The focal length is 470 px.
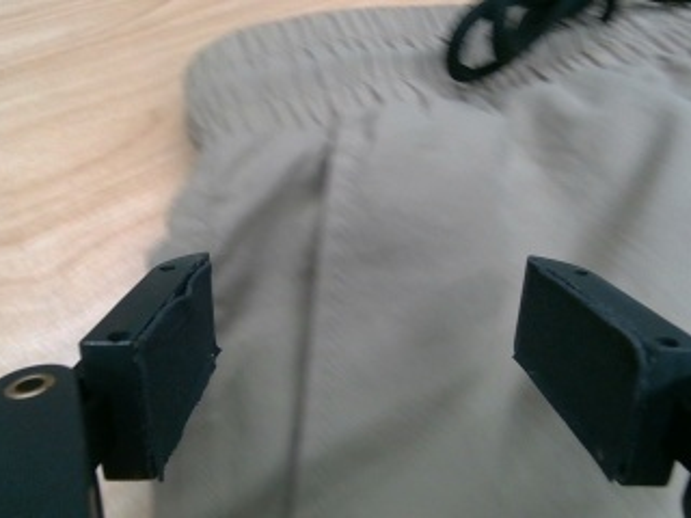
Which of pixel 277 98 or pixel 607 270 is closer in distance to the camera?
pixel 607 270

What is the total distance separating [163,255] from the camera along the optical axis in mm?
120

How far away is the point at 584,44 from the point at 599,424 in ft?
0.561

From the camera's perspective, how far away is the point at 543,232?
13.7 centimetres

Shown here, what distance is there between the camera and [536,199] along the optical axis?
0.146 metres

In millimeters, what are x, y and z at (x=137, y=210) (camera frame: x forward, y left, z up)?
(141, 65, 15)

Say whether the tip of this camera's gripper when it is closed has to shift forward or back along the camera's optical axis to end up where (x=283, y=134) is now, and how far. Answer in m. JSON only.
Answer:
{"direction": "forward", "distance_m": 0.041}

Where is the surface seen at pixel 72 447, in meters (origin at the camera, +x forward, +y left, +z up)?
(0.050, 0.030, -0.021)

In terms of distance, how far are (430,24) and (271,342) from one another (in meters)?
0.145

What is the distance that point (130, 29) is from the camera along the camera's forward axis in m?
0.180

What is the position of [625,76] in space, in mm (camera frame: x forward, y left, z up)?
(183, -106, 70)

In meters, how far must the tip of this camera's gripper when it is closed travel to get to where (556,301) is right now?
0.044

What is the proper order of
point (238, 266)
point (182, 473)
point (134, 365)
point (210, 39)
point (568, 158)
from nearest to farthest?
1. point (134, 365)
2. point (182, 473)
3. point (238, 266)
4. point (568, 158)
5. point (210, 39)

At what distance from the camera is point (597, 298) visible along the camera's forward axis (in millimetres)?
79

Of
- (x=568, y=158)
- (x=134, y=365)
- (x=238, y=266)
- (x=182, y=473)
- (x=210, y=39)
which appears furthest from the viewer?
(x=210, y=39)

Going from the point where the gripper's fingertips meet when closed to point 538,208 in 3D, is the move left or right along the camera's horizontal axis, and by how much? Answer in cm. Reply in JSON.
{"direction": "right", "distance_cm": 5.4}

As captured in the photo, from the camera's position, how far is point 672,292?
0.125 m

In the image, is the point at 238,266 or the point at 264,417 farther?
the point at 238,266

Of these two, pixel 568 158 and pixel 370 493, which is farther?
pixel 568 158

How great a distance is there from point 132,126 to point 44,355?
0.265 feet

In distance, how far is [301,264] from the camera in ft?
0.405

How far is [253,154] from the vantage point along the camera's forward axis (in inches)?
5.81

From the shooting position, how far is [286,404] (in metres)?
0.099

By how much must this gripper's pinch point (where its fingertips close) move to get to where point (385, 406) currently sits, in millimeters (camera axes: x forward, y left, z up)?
(-15, -5, -24)

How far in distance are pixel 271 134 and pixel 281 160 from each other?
1.5cm

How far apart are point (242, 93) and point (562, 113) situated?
11.3cm
